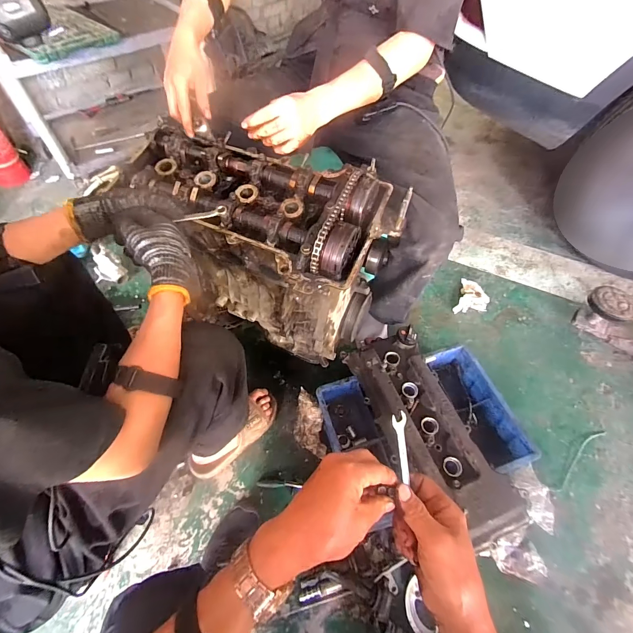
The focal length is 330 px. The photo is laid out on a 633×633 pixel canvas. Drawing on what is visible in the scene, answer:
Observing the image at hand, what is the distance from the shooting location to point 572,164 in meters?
1.163

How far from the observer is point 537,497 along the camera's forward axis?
0.741 m

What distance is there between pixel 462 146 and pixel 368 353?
4.383 feet

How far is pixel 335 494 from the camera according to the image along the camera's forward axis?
28.9 centimetres

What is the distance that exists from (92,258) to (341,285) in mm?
1015

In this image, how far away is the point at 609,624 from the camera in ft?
2.174

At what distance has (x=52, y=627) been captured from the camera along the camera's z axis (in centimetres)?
63.8

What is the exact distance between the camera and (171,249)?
437 millimetres

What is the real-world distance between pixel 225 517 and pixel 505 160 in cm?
168.3

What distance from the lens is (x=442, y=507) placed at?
0.337 meters

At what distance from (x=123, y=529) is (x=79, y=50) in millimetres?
1345

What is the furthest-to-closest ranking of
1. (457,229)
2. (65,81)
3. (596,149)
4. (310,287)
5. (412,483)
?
(65,81)
(596,149)
(457,229)
(310,287)
(412,483)

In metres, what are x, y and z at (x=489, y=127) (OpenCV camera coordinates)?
(0.766, -0.838, 1.456)

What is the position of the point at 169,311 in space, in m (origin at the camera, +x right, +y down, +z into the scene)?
(-0.189, -0.006, 0.423)

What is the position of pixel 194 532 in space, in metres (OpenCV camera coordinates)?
(-0.272, 0.483, 0.732)

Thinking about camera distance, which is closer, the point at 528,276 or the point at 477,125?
the point at 528,276

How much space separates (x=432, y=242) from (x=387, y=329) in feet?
1.333

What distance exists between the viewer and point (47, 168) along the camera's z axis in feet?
4.570

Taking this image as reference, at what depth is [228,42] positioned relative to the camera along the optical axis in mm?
1655

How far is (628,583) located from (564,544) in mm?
137

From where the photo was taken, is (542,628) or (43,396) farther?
(542,628)

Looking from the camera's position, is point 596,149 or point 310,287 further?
point 596,149

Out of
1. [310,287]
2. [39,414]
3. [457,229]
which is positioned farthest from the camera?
[457,229]
